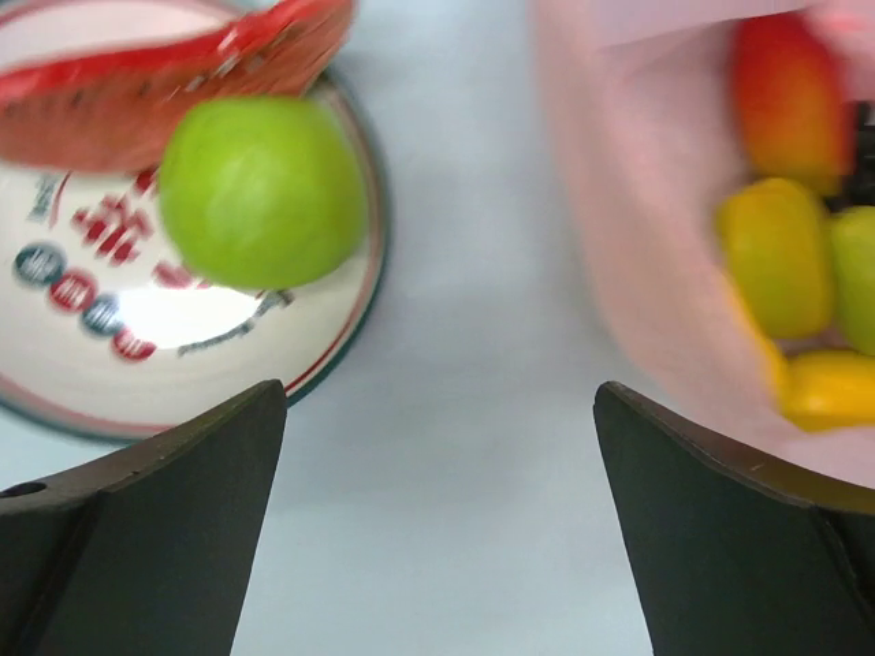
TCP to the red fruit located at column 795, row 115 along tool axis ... 0.192 m
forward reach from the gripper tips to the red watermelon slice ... 0.101 m
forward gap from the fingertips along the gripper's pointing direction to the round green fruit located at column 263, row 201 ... 0.075 m
